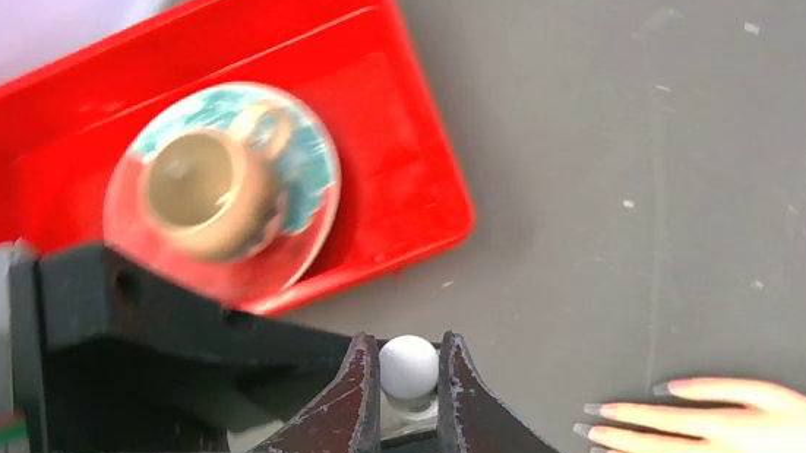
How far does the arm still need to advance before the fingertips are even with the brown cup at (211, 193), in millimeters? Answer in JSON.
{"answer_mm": 264}
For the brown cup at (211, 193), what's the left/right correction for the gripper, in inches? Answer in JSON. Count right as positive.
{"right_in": -6.8}
